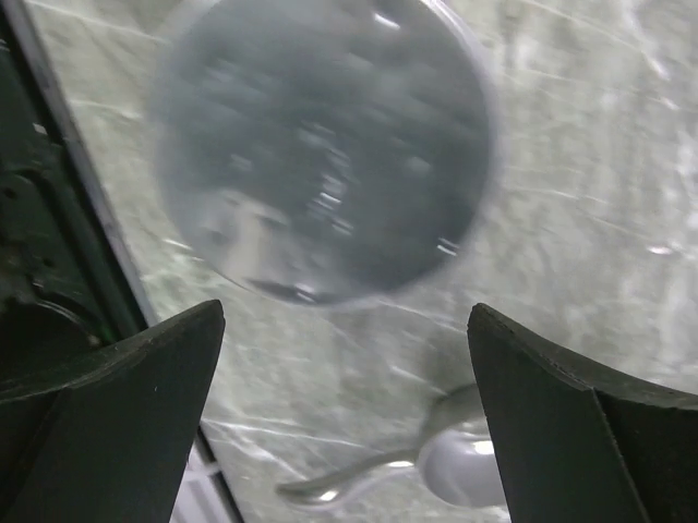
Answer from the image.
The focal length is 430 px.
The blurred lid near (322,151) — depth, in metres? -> 0.201 m or so.
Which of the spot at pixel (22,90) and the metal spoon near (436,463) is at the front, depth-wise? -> The spot at pixel (22,90) is the nearer one.
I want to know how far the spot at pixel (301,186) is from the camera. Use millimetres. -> Depth: 210 mm.
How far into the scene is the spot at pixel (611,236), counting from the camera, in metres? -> Approximately 0.211 m.
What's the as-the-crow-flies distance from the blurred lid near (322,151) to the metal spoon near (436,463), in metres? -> Somewhere around 0.186 m.
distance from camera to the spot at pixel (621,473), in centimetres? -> The spot at pixel (621,473) sits about 6.3 cm away.
